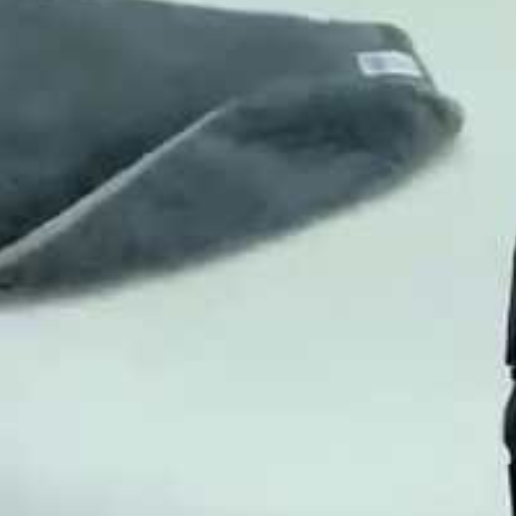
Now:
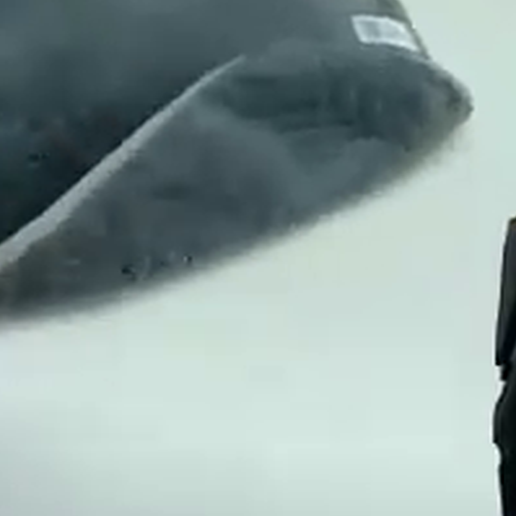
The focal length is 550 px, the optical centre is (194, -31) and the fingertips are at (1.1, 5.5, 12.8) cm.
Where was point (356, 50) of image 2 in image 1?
[352, 81]
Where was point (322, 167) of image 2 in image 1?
[314, 177]
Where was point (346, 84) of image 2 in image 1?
[335, 109]
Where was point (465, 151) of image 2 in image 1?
[465, 159]
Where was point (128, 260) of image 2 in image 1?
[138, 252]
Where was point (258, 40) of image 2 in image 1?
[260, 80]
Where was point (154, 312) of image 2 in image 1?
[158, 293]
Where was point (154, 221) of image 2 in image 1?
[159, 223]
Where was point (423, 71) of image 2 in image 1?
[410, 92]
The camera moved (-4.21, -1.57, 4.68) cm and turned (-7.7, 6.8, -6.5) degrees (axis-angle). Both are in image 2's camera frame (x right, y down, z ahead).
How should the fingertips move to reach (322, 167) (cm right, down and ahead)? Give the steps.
Same point in image 1: (314, 177)
Lens distortion: noticeable, but triangulation still works here
Corrected for the turn = (314, 177) rotated by (7.7, -6.8, 6.5) degrees = (225, 101)
Shift in x = 225 − 322 = -97 px
Pixels from centre = 225 − 194 = 31 px
Depth = (focal length × move right − pixels from centre × move ahead) / shift = (550 × (-4.21) − 31 × 4.68) / (-97) = (-2315.5 − 145.08) / (-97) = -2460.58 / (-97) = 25.4 cm
Right of the camera ≈ 6.3 cm
Down from the camera ≈ 9.8 cm
From the fingertips = (right, down, depth) − fingertips = (6.3, 9.8, 25.4) − (1.1, 5.5, 12.8) = (5.2, 4.3, 12.6) cm
Between the fingers? no
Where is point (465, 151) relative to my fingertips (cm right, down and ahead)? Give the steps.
Same point in image 1: (465, 159)
Lens distortion: noticeable, but triangulation still works here
Corrected for the turn = (465, 159) rotated by (7.7, -6.8, 6.5) degrees = (363, 96)
Shift in x = 363 − 465 = -102 px
Pixels from centre = 363 − 194 = 169 px
Depth = (focal length × move right − pixels from centre × move ahead) / shift = (550 × (-4.21) − 169 × 4.68) / (-102) = (-2315.5 − 790.92) / (-102) = -3106.42 / (-102) = 30.5 cm
Right of the camera ≈ 17.2 cm
Down from the camera ≈ 11.6 cm
From the fingertips = (right, down, depth) − fingertips = (17.2, 11.6, 30.5) − (1.1, 5.5, 12.8) = (16.1, 6.1, 17.7) cm
Between the fingers? no
